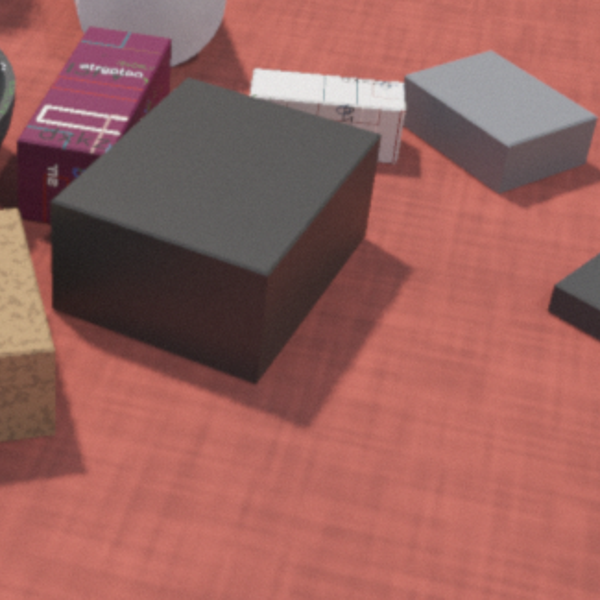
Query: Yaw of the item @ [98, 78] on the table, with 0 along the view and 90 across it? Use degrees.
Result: 5
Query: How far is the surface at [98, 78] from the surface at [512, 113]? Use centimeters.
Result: 15.4
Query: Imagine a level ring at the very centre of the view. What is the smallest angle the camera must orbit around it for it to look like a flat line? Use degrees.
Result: 37
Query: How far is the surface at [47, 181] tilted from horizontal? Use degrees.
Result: 90
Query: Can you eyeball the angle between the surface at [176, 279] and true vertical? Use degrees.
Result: 0
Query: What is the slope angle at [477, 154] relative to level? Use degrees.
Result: 90
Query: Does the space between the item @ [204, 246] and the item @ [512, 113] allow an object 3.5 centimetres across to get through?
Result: Yes.
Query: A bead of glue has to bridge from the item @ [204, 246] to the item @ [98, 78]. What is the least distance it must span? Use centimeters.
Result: 0.4
